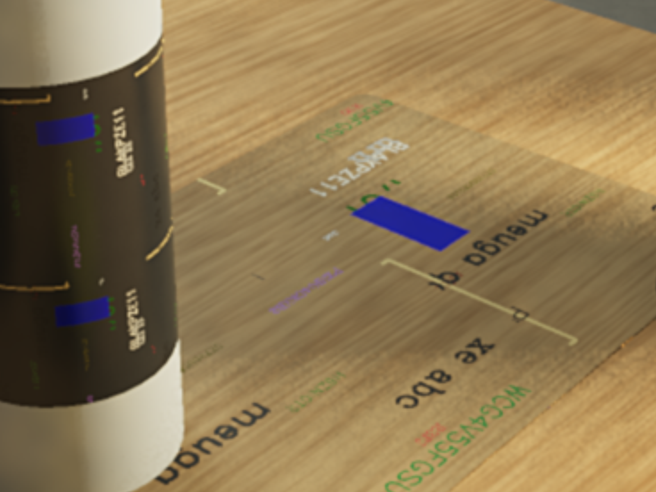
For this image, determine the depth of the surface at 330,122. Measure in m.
0.756 meters
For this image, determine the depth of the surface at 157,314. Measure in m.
0.504 meters
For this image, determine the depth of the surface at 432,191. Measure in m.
0.699 meters
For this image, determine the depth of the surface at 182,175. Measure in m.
0.712 meters
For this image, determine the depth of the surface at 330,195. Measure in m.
0.696 meters
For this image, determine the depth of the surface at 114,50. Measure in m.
0.448 meters
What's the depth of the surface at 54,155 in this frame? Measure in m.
0.453 meters
